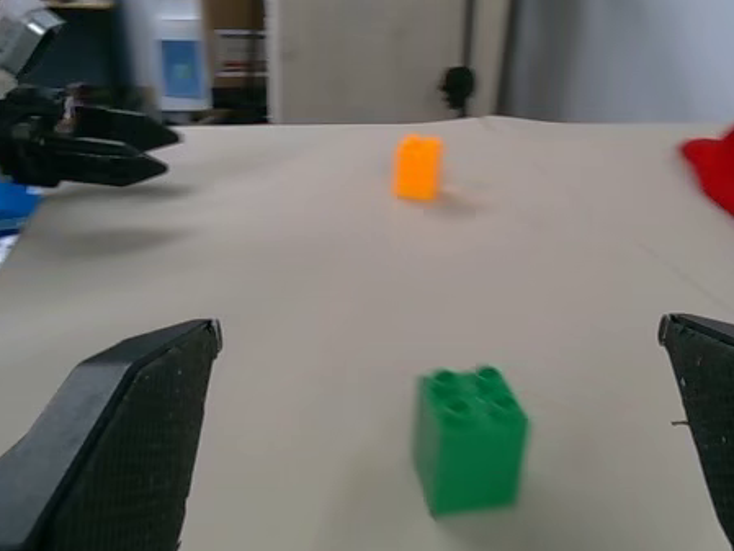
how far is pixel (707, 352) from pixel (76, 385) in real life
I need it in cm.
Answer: 8.1
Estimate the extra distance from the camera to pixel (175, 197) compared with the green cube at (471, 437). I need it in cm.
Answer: 26.1
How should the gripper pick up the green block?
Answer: Close the jaws gently on its opposite sides.
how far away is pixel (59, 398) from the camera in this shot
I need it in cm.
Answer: 7.3
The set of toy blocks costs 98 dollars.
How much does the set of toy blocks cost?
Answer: 98 dollars
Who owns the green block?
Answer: The photo can't show that.
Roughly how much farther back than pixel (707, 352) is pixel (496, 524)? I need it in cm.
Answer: 13.1
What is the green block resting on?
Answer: A pale tabletop
